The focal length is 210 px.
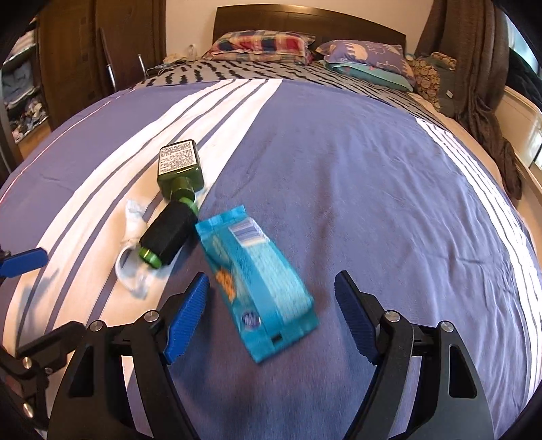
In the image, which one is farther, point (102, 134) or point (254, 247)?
point (102, 134)

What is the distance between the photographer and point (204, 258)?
0.139 m

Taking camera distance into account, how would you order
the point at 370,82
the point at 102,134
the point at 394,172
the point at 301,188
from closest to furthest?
the point at 301,188 < the point at 394,172 < the point at 102,134 < the point at 370,82

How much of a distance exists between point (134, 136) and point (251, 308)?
33.4 cm

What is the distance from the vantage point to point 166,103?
1.276 feet

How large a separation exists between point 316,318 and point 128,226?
0.147m

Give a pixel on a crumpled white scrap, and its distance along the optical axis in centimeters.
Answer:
(132,264), 12.9 centimeters

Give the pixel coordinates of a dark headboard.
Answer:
[305,20]

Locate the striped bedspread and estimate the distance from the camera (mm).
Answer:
[338, 176], 211 mm

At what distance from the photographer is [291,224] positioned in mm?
162

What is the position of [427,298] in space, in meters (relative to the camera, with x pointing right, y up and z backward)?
(0.123, -0.059, -0.122)

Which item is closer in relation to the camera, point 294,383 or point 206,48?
point 294,383

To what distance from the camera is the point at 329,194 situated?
189 millimetres

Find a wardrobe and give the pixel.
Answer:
(84, 50)

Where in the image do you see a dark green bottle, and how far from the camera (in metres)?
[179,166], 0.163 metres

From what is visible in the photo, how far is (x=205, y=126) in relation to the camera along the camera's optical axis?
28.3 cm

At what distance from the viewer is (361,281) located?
0.132 metres

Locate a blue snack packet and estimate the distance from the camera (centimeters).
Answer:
(257, 288), 10.3 centimeters

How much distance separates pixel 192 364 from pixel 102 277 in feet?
0.322

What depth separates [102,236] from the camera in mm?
143

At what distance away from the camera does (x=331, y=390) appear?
0.275 ft

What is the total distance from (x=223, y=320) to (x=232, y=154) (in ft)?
0.585

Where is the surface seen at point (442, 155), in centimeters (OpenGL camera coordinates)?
(39.0, 15.3, -33.6)
